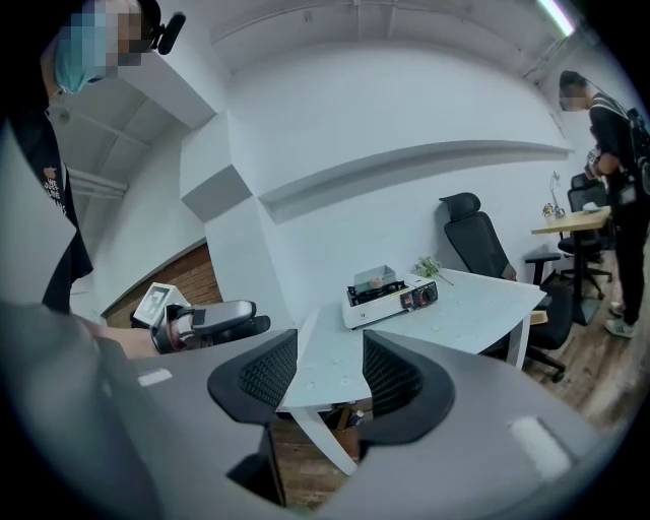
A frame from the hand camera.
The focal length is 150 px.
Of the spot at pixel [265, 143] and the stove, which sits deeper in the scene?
spot at pixel [265, 143]

